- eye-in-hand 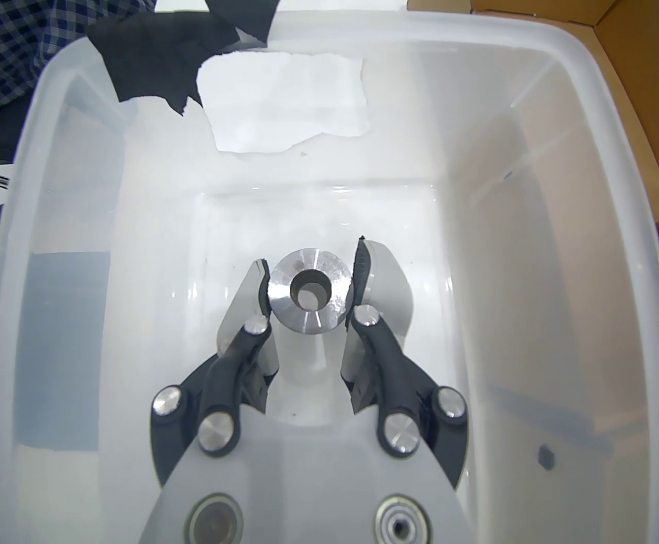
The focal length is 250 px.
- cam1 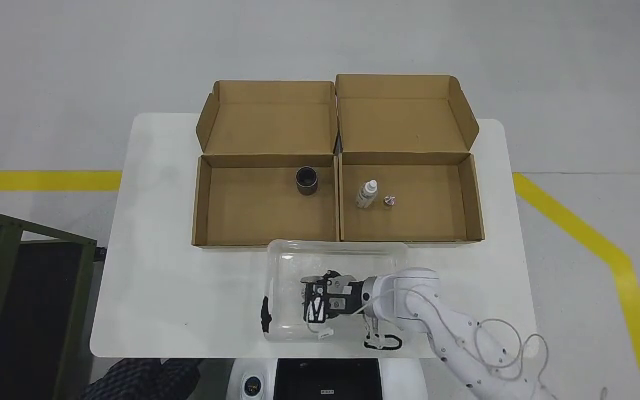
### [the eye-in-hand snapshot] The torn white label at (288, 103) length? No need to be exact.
Approximately 3 inches.

